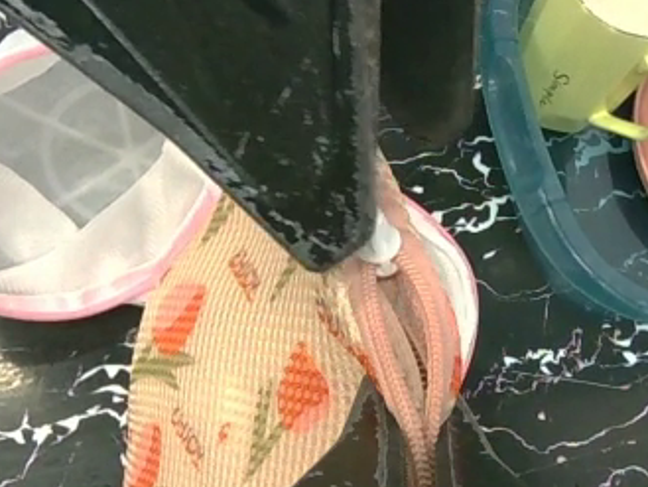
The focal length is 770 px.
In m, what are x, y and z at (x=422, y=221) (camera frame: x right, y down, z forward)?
(0.056, -0.012, 0.436)

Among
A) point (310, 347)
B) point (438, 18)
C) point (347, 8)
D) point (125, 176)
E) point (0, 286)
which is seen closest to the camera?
point (347, 8)

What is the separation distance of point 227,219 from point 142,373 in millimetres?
59

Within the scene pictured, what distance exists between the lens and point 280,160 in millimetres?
108

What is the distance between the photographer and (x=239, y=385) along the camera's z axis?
7.81 inches

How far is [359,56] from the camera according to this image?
0.098m

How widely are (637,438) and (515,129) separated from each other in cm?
19.7

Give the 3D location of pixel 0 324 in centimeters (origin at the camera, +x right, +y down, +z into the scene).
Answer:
(-15.8, 4.1, 40.4)

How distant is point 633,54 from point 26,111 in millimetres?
321

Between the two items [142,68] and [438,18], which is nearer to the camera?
[142,68]

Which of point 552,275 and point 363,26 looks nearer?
point 363,26

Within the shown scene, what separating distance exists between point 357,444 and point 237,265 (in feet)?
0.360

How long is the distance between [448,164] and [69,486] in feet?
0.918

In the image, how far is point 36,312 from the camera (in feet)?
1.225

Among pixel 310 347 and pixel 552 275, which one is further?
pixel 552 275

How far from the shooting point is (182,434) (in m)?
0.219

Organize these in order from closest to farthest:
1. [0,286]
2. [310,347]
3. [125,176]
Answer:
[310,347] < [0,286] < [125,176]

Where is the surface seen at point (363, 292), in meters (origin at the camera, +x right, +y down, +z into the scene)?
(0.007, 0.008, 0.126)

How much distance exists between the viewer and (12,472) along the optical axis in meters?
0.376

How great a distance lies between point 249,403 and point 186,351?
1.47 inches

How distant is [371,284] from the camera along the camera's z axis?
127 mm

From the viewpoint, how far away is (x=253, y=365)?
0.640 ft

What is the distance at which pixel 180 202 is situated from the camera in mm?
420
